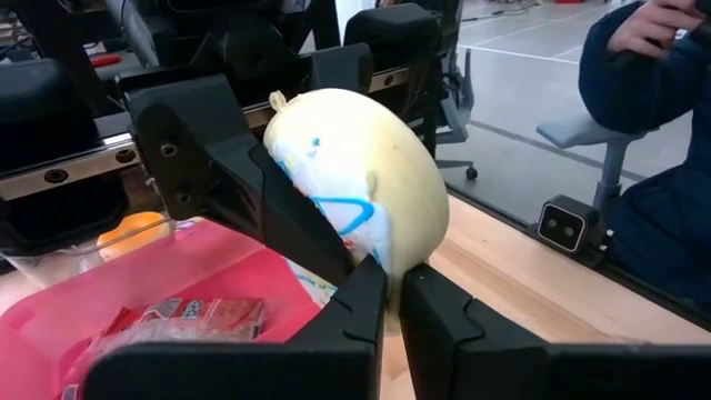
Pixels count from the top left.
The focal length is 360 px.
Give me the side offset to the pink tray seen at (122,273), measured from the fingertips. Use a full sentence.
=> The left-right offset of the pink tray seen at (122,273) with respect to the end effector is 0.248m left.
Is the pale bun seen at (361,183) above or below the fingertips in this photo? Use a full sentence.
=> In the photo, the pale bun seen at (361,183) is above the fingertips.
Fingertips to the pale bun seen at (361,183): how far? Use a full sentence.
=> Right now, the pale bun seen at (361,183) is 0.033m from the gripper tips.
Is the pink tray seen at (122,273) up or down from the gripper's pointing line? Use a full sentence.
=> In the tool frame, pointing straight at the pink tray seen at (122,273) requires the gripper to move down.
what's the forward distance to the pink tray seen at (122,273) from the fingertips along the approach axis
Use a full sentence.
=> In the gripper's forward direction, the gap from the tips to the pink tray seen at (122,273) measures 0.215m.
